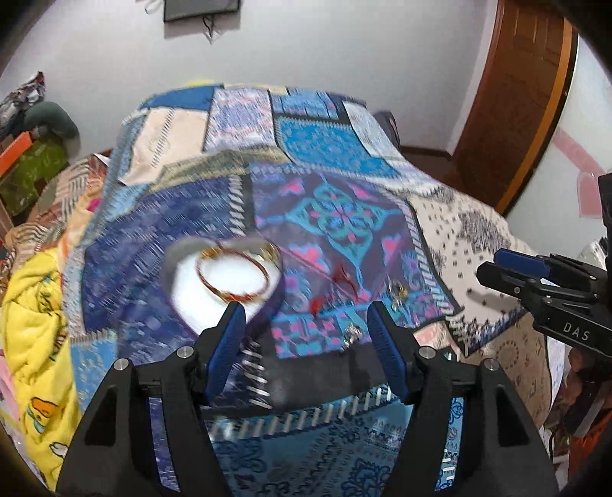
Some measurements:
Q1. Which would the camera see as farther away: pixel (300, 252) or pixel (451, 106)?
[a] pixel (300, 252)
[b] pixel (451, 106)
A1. b

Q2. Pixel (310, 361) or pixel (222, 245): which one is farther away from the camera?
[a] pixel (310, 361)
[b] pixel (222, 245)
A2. b

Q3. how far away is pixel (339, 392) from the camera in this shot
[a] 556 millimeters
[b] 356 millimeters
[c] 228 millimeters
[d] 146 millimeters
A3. d

